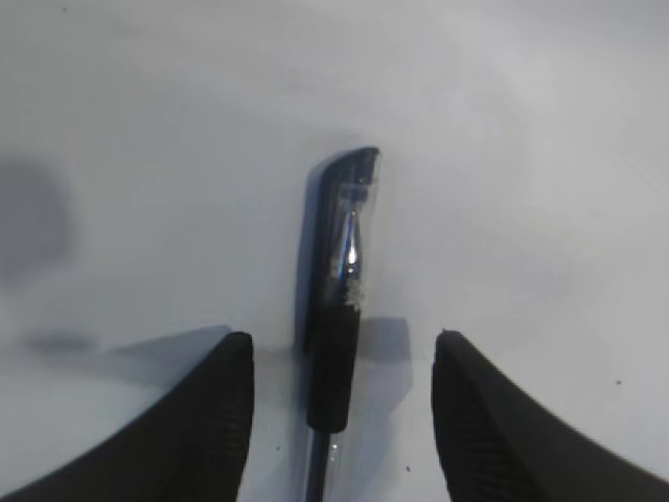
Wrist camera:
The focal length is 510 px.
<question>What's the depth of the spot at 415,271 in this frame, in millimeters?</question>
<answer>131 mm</answer>
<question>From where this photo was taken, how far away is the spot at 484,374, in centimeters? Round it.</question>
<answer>10 cm</answer>
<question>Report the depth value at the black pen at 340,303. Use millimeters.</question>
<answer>119 mm</answer>
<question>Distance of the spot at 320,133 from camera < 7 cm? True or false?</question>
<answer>false</answer>
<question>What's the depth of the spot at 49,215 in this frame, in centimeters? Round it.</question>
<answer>11 cm</answer>
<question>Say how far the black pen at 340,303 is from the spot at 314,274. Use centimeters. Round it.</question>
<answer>1 cm</answer>
